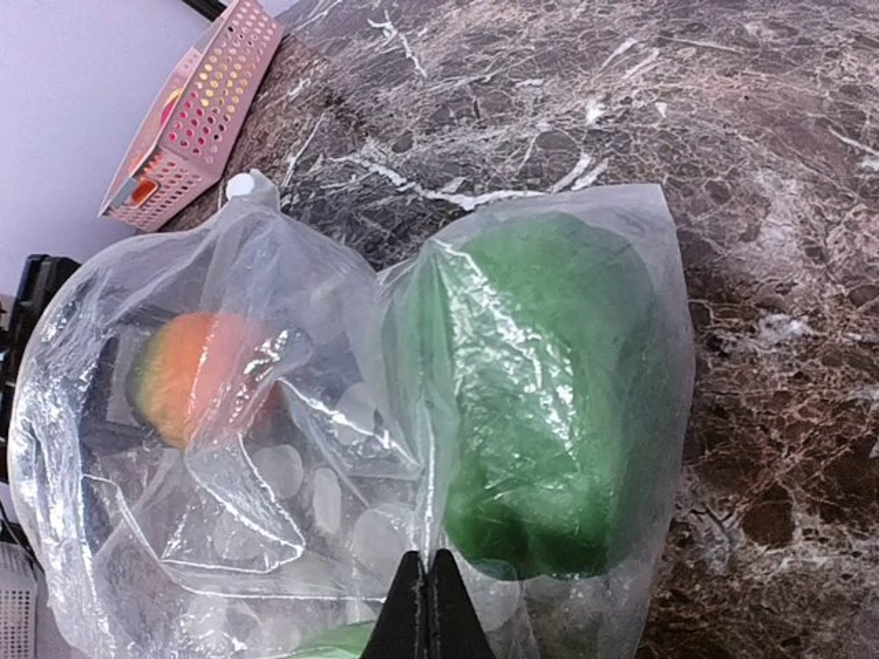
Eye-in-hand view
Q1. Will the fingertips stop short of the orange-green fruit at (190, 378) if the gripper is pushed forward 68 mm?
A) No
B) Yes
A1. B)

Q2. Benchmarked against the pink basket at (181, 147), is the orange-green fruit at (190, 378) farther or closer from the viewer's standpoint?
A) closer
B) farther
A2. A)

Q3. Which direction in the image, down or up, should the orange-green fruit at (190, 378) be moved toward the pink basket at (181, 147)?
A) up
B) down
A3. A)

Q4. With the gripper held still, toward which side of the image should the orange-green fruit at (190, 378) be moved to come in line with it?
A) right
B) left
A4. A)

